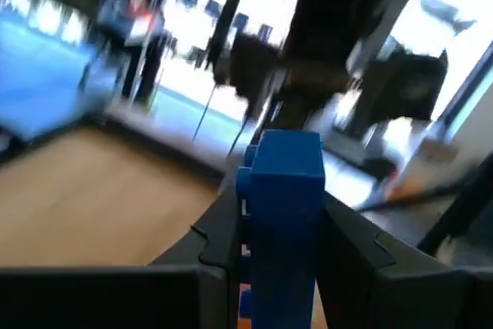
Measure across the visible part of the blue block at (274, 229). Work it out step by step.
Real size ≈ 1.9 cm
Edges: (249, 229), (319, 229)
Size in pixels = 319 − 249 = 70 px
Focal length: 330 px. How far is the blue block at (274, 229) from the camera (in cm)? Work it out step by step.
Depth = focal length × real size / size in pixels = 330 × 1.9 / 70 = 9.0 cm
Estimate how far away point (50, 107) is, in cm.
241.0
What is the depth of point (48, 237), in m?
0.42
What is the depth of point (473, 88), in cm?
314.4
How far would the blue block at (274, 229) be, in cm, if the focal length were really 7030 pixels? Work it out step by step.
Depth = focal length × real size / size in pixels = 7030 × 1.9 / 70 = 190.8 cm
